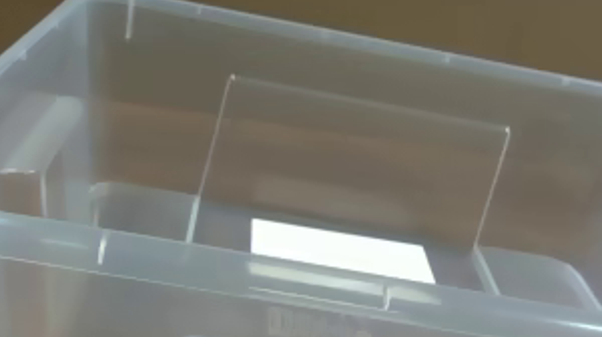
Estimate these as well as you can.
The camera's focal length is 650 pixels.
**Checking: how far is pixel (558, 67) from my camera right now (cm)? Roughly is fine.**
64 cm

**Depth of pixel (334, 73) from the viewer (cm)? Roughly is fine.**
42 cm

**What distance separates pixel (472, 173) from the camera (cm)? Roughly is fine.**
45 cm

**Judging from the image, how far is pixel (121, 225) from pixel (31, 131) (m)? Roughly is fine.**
0.13 m

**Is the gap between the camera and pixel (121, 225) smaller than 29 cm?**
no

